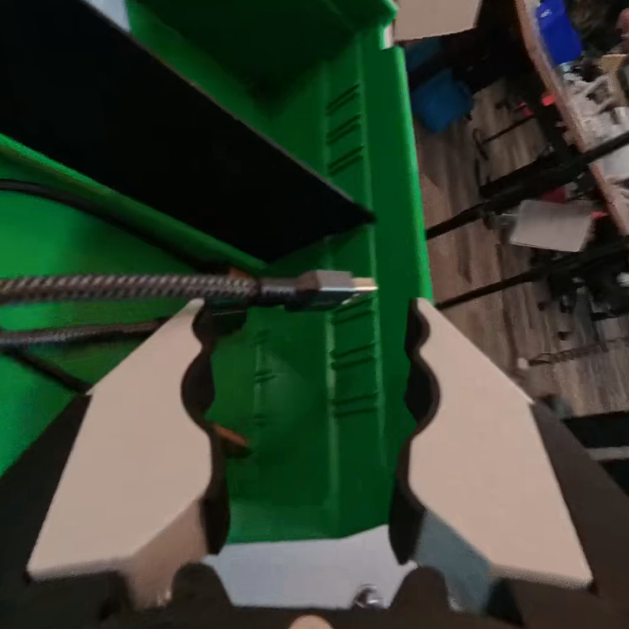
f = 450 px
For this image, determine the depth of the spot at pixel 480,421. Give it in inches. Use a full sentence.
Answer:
The camera is separated from the spot at pixel 480,421 by 3.3in.
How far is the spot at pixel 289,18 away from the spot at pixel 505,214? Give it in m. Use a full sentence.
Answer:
The Euclidean distance from the spot at pixel 289,18 to the spot at pixel 505,214 measures 3.303m.
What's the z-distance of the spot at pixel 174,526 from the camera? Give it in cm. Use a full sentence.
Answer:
The depth of the spot at pixel 174,526 is 6.5cm.
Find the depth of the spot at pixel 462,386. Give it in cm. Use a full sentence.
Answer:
From the lens, the spot at pixel 462,386 is about 9.3cm away.
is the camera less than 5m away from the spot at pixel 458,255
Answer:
yes
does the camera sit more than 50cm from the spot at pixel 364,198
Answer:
no
